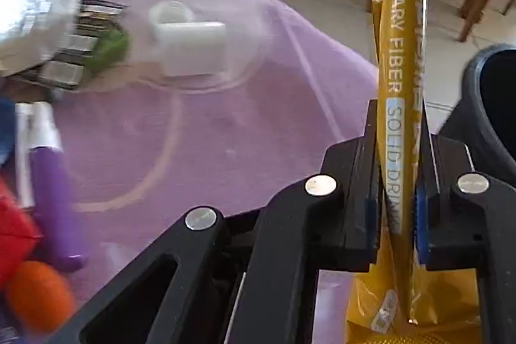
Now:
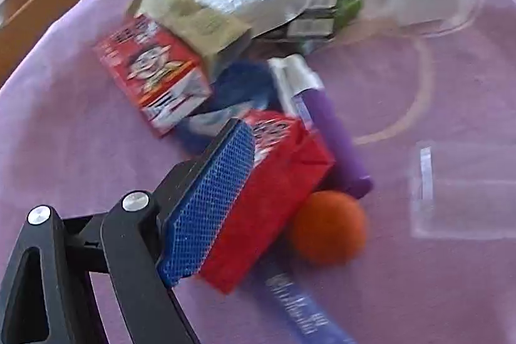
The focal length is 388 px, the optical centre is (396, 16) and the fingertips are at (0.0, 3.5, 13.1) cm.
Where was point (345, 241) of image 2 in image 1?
[44, 316]
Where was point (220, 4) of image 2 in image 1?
out of view
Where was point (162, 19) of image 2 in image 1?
out of view
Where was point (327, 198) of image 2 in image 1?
[37, 270]
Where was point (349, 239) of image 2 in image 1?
[47, 315]
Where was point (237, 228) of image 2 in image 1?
out of view
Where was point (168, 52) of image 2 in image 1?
out of view
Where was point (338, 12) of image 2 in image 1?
[93, 57]
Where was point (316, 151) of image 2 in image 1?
[21, 226]
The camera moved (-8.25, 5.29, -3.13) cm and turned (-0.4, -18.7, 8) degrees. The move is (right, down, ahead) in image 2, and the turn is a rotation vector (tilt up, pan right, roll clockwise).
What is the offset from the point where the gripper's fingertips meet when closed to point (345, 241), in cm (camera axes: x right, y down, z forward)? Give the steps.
In image 1: (44, 316)
Lens distortion: too large to triangulate
Depth by eye ≈ 14.9 cm
Right of the camera ≈ -2.2 cm
Down from the camera ≈ 9.9 cm
Offset = (right, down, depth) − fingertips = (-2.2, 9.9, 14.9) − (0.0, 3.5, 13.1) = (-2.2, 6.4, 1.8) cm
If I closed now, would that point be between the fingertips? no
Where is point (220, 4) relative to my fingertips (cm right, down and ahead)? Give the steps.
In image 1: out of view, so can't triangulate
Depth by eye ≈ 26.6 cm
Right of the camera ≈ -13.0 cm
Down from the camera ≈ -0.9 cm
Offset = (right, down, depth) − fingertips = (-13.0, -0.9, 26.6) − (0.0, 3.5, 13.1) = (-13.0, -4.4, 13.5) cm
If I closed now, would that point be between the fingertips? no
